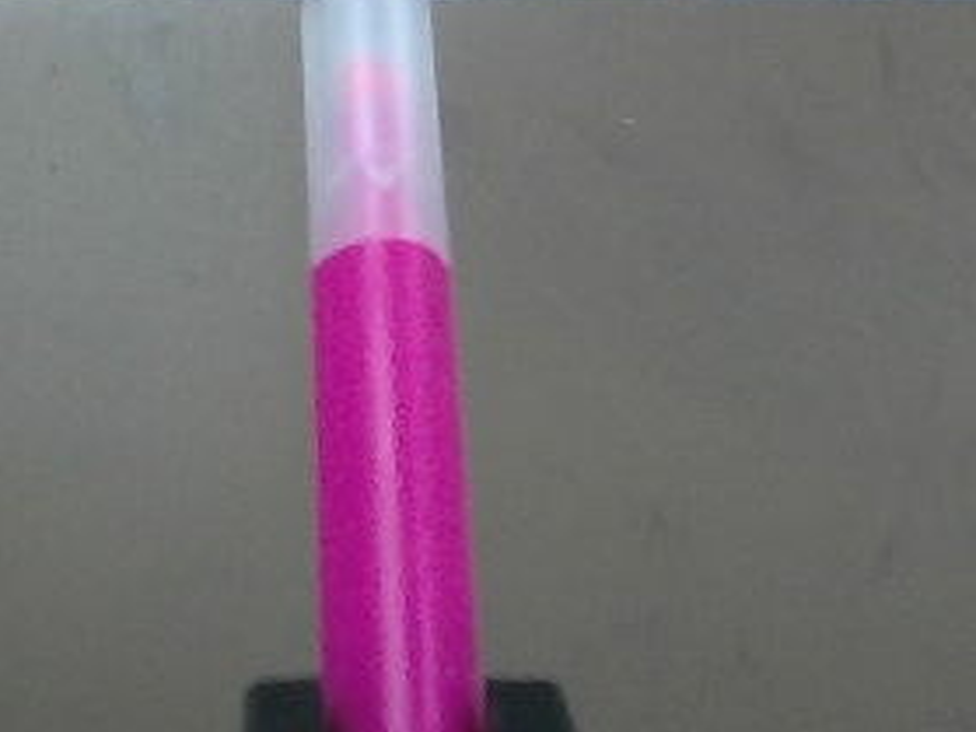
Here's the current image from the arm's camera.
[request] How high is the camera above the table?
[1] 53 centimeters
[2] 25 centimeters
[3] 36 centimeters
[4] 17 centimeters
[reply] [3]
